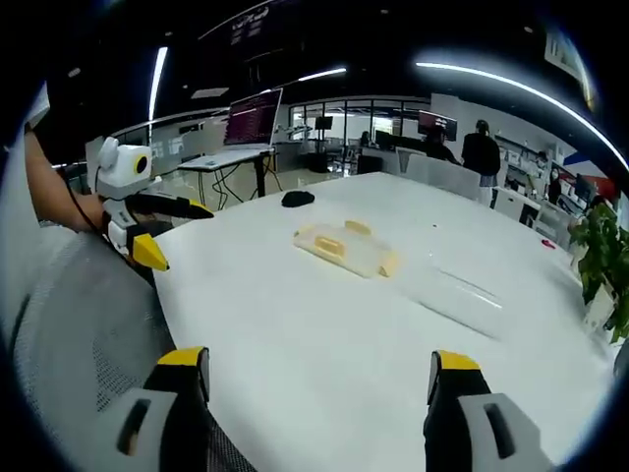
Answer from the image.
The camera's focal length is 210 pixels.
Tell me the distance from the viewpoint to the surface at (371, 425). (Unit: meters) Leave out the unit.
0.132
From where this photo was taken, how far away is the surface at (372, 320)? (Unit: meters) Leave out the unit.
0.243
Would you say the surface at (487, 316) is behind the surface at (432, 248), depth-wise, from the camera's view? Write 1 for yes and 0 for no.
0
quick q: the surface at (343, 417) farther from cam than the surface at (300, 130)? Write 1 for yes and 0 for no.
0
